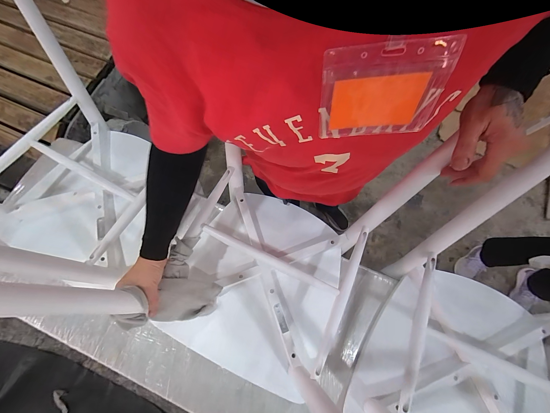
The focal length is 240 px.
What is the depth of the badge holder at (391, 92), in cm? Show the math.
Edges: (323, 58), (459, 58)
Real span ≈ 12.6 cm
Span in pixels = 459 − 323 = 136 px
Depth = focal length × real span ÷ span in pixels = 240 × 12.6 ÷ 136 = 22.2 cm
